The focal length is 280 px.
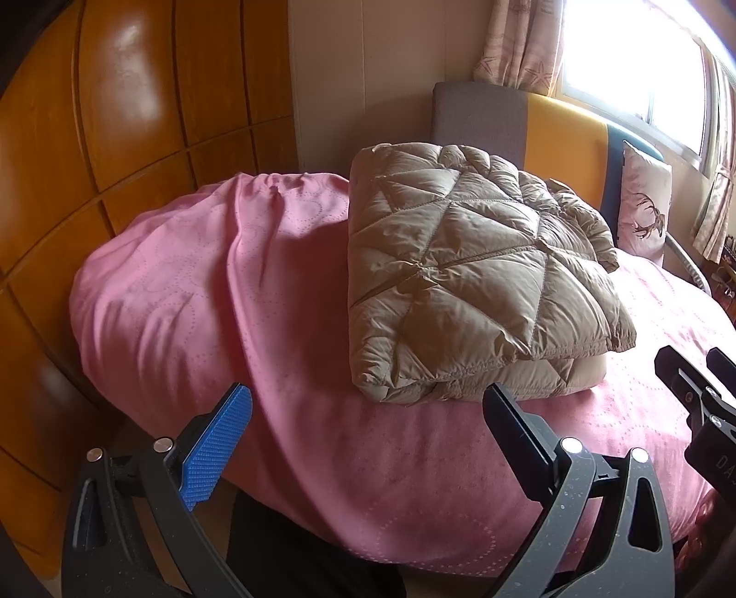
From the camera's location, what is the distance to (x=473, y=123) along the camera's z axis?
90.9 cm

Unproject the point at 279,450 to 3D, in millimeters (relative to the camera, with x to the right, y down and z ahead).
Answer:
(-72, 114, 197)

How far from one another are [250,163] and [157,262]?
0.964 m

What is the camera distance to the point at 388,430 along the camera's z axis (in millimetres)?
212

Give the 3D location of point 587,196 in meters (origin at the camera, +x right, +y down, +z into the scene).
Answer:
(0.899, -0.457, 0.861)

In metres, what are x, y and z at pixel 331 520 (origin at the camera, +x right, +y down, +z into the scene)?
(-0.028, 0.154, 0.162)

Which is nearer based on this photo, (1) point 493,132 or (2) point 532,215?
(2) point 532,215

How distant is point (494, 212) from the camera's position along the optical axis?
232 millimetres

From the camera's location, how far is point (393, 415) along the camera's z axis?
0.222m

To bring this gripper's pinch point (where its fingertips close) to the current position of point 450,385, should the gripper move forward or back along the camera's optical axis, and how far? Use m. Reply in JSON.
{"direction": "forward", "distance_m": 0.068}

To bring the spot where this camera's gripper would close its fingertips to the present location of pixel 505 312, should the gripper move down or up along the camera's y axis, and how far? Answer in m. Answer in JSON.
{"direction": "up", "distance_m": 0.031}

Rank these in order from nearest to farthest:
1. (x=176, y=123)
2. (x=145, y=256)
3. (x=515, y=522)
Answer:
(x=515, y=522), (x=145, y=256), (x=176, y=123)

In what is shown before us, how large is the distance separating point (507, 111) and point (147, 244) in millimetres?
1254

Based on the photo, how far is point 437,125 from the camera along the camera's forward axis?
0.965 metres

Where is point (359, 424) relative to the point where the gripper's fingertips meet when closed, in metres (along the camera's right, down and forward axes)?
(-0.008, 0.060, 0.086)

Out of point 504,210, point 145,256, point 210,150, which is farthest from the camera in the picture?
point 210,150

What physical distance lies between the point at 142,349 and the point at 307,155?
5.051 ft

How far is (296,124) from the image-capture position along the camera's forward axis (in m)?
1.379

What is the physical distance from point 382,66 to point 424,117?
35.9 cm

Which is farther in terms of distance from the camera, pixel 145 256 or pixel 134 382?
pixel 145 256

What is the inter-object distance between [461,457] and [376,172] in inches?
13.15

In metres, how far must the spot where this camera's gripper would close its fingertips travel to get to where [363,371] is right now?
0.062

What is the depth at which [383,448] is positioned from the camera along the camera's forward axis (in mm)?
201

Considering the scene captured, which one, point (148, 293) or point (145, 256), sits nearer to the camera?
point (148, 293)

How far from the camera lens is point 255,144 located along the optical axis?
3.683 feet

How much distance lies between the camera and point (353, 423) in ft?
0.712

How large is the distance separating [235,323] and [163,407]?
0.130 m
